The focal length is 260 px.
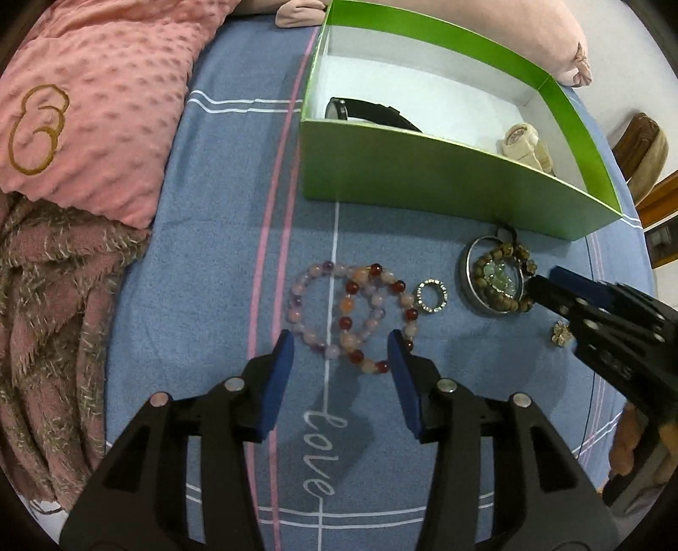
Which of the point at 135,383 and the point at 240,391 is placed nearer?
the point at 240,391

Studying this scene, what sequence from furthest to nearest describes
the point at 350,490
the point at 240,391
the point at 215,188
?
1. the point at 215,188
2. the point at 350,490
3. the point at 240,391

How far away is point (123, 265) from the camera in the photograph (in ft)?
0.438

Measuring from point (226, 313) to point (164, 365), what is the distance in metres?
0.059

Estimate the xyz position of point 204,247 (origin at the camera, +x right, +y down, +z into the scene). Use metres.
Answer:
(-0.089, -0.015, 0.155)

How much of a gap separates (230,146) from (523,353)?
0.281 m

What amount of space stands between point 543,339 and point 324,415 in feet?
0.607

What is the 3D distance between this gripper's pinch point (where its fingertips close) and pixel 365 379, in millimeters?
38

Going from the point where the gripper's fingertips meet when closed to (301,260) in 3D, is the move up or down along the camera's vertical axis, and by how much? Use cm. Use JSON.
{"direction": "up", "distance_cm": 4.1}

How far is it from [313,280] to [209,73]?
0.793 ft

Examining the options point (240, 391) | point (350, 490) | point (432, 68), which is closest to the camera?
point (240, 391)

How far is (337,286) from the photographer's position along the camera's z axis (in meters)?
0.159

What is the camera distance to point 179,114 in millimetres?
159

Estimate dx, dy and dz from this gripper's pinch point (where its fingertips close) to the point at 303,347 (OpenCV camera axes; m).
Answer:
(-0.020, 0.011, 0.018)

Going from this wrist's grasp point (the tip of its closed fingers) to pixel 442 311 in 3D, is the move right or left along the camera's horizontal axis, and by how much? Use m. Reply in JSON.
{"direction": "right", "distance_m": 0.068}

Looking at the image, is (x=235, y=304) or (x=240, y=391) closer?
(x=240, y=391)

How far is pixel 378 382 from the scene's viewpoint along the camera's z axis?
0.147 metres

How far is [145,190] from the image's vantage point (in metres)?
0.135

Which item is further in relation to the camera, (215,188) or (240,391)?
(215,188)

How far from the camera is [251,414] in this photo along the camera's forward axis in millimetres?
66

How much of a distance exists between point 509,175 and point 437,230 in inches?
2.67

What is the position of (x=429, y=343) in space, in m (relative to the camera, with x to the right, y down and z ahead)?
(0.058, 0.047, 0.156)

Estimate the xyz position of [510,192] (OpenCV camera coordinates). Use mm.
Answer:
(110, -50, 136)

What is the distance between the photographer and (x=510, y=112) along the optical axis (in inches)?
8.95

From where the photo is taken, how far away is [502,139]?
20.9 cm

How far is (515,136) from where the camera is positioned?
180 millimetres

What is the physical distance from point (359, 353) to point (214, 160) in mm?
171
